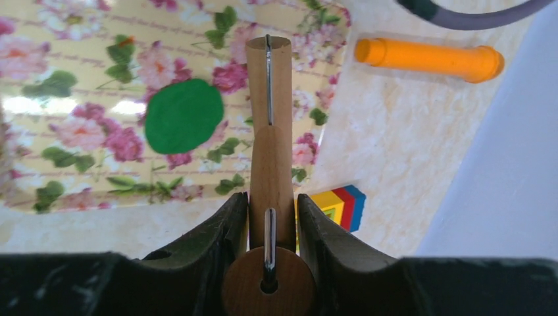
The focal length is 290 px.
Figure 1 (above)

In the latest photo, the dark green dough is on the left.
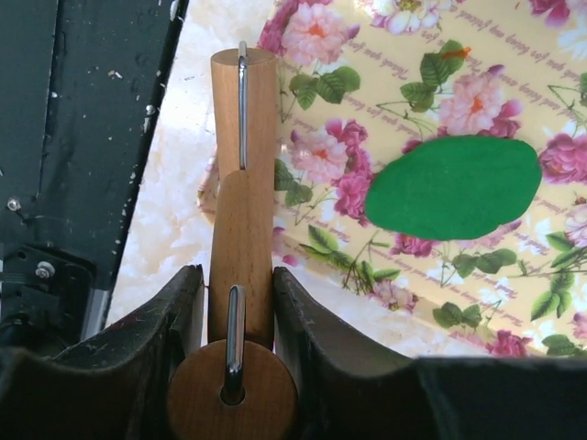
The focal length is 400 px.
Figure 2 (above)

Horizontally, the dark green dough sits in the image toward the right.
